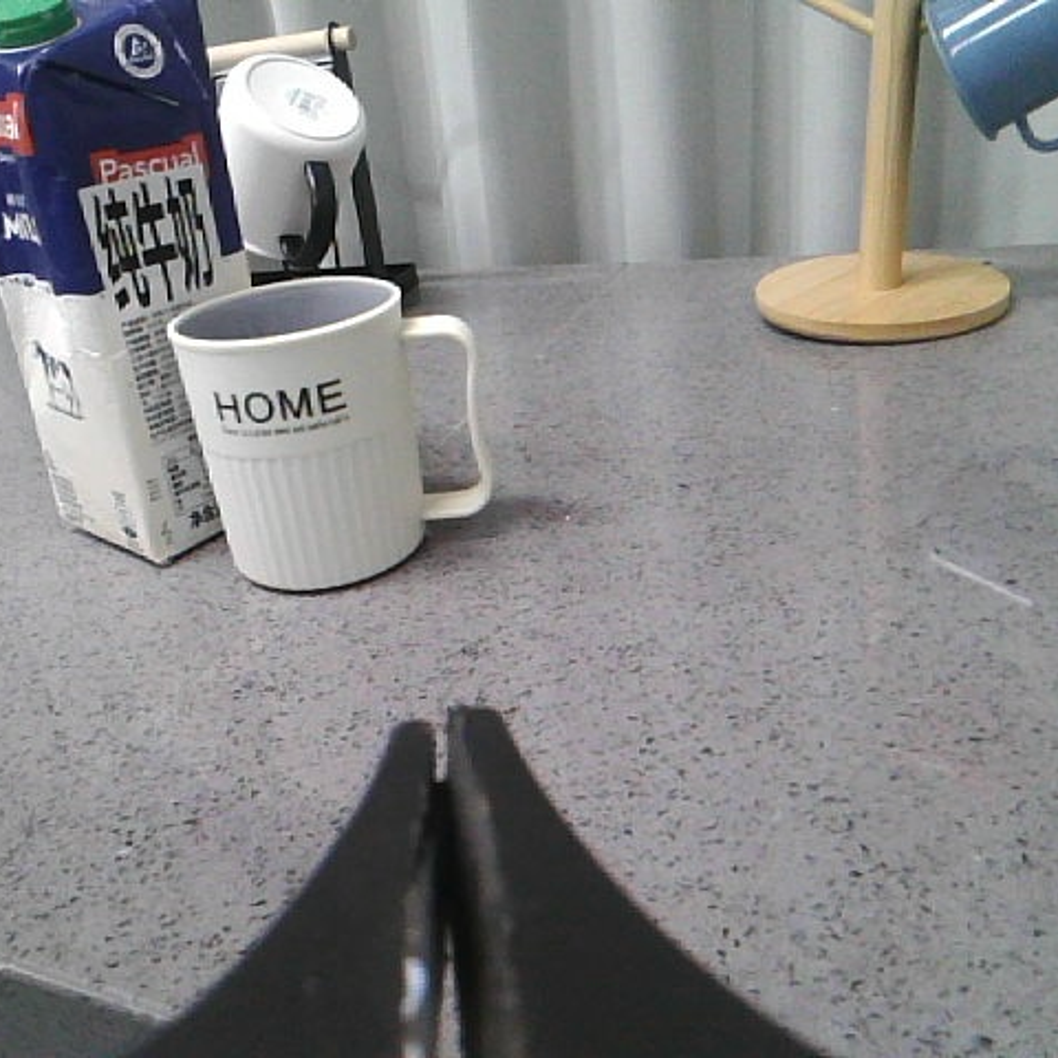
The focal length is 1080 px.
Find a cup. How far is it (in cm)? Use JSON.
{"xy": [294, 369], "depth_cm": 34.9}
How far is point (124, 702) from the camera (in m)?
0.347
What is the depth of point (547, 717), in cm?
31.0
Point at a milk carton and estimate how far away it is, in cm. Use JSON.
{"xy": [82, 100], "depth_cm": 36.0}
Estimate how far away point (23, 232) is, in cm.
38.6
